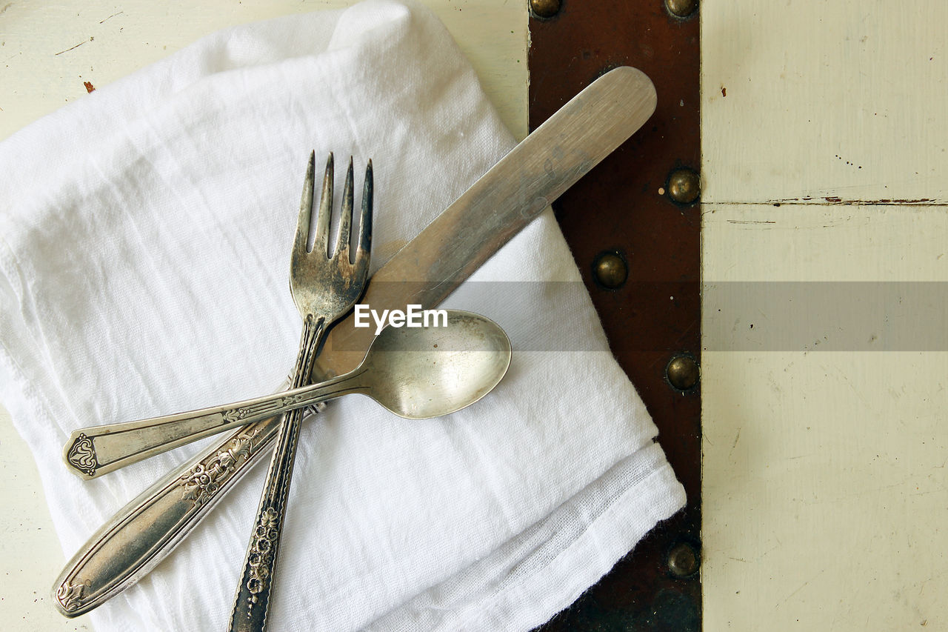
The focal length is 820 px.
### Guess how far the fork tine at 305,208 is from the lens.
0.258 metres.

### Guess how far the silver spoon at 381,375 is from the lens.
0.254 metres.

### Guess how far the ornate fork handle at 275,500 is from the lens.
0.251 metres.

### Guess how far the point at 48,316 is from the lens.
0.256 metres.

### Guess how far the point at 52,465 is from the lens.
0.260 metres.

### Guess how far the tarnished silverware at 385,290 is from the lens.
0.255 metres.

